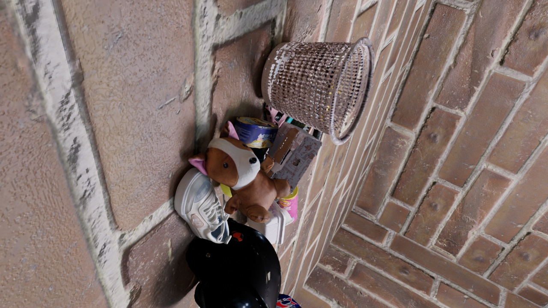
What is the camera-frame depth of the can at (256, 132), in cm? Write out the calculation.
Edges: (234, 129), (278, 129)
Actual size parallel to the image plane ≈ 9.6 cm
Apparent size = 278 − 234 = 44 px
Focal length ≈ 390 px
Distance = focal length × actual size ÷ apparent size = 390 × 9.6 ÷ 44 = 85.1 cm
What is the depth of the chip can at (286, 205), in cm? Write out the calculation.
Edges: (295, 187), (294, 221)
Actual size parallel to the image plane ≈ 12.1 cm
Apparent size = √((295 − 294)² + (221 − 187)²) = 34 px
Distance = focal length × actual size ÷ apparent size = 390 × 12.1 ÷ 34 = 138.8 cm
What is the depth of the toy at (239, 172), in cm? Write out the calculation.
Edges: (202, 152), (268, 221)
Actual size parallel to the image plane ≈ 18.6 cm
Apparent size = √((268 − 202)² + (221 − 152)²) = 95 px
Distance = focal length × actual size ÷ apparent size = 390 × 18.6 ÷ 95 = 76.4 cm
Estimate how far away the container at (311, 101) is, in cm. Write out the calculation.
Edges: (283, 100), (331, 100)
Actual size parallel to the image plane ≈ 12.7 cm
Apparent size = 331 − 283 = 48 px
Distance = focal length × actual size ÷ apparent size = 390 × 12.7 ÷ 48 = 103.2 cm
